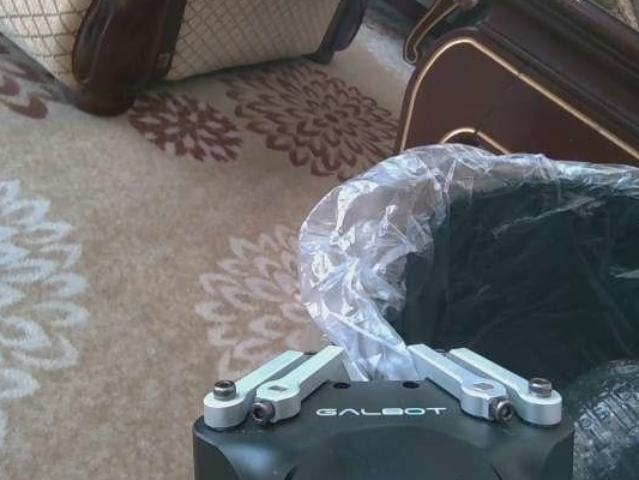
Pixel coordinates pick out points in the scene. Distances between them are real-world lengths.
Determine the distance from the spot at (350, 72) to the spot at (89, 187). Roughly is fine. The distance is about 104 centimeters.
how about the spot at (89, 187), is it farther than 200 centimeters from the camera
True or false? false
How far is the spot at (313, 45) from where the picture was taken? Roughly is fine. 132 centimeters from the camera.
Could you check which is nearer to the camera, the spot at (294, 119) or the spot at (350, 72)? The spot at (294, 119) is closer to the camera.
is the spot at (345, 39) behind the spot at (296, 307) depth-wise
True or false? true
